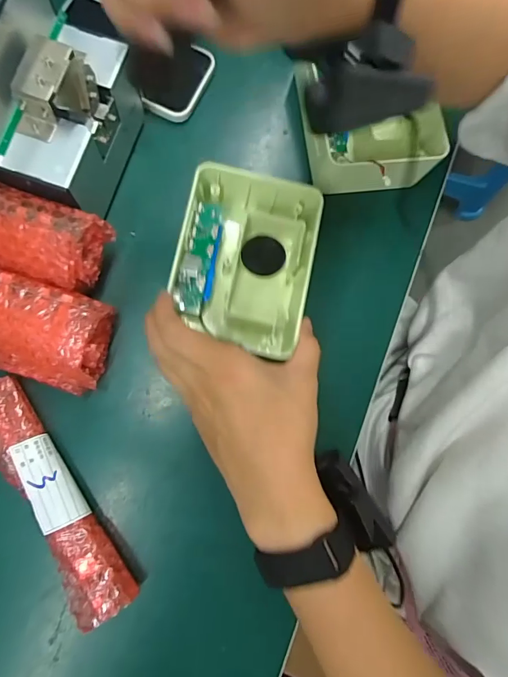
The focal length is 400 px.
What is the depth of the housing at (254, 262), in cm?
33.3
